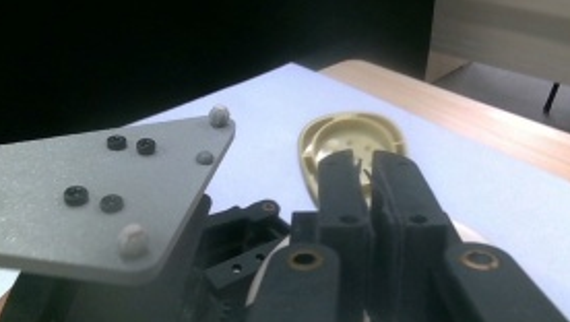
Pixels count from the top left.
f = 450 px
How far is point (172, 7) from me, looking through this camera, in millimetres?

Around 748 millimetres.

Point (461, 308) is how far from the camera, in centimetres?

6.1 centimetres.

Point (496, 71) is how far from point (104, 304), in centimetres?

Somewhere around 196.6 centimetres.

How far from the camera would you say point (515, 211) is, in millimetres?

The camera is 295 millimetres from point (515, 211).

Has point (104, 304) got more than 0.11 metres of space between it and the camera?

No

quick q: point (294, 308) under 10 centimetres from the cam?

Yes

